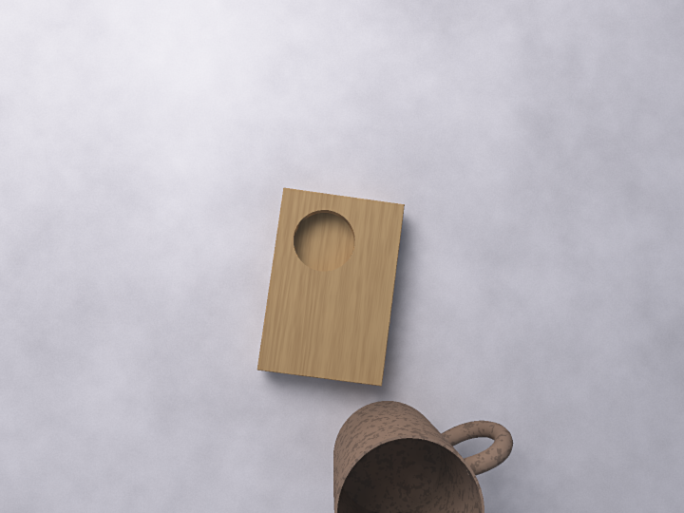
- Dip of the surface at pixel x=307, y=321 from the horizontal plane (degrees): 0
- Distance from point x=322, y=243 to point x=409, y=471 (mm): 162
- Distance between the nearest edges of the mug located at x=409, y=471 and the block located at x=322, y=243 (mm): 13
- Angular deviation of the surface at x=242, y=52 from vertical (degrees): 90
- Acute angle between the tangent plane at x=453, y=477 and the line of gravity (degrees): 1
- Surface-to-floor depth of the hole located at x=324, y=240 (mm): 11
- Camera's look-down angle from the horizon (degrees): 85
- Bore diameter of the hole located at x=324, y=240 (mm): 40
